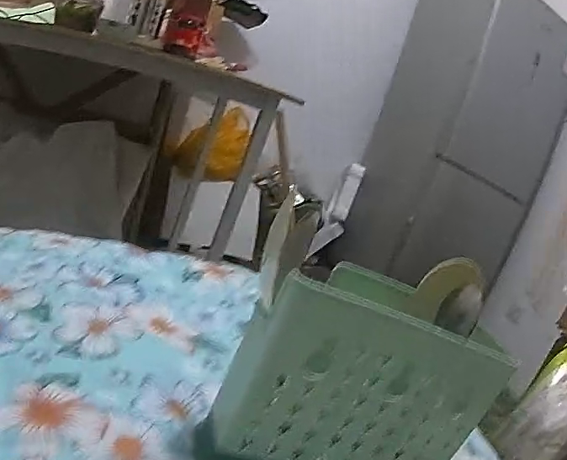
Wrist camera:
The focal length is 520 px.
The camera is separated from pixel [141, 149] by 1.60 m.
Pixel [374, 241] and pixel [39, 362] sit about 2.07 m from each other.
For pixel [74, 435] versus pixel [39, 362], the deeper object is pixel [39, 362].
